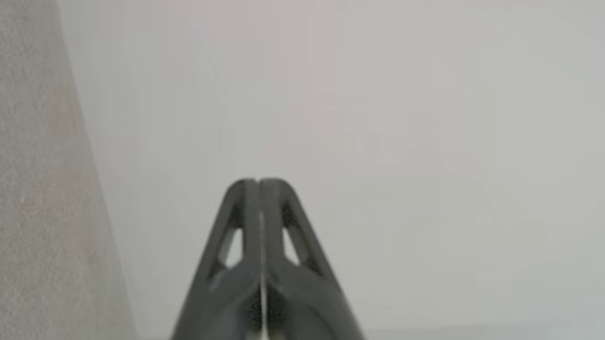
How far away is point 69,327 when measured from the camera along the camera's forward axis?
15.08 inches

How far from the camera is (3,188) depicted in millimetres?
286

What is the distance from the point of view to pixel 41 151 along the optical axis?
0.340 meters

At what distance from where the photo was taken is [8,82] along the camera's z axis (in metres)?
0.293

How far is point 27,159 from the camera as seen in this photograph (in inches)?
12.55

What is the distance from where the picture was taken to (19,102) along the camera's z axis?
0.308m

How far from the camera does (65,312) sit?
37.4 centimetres
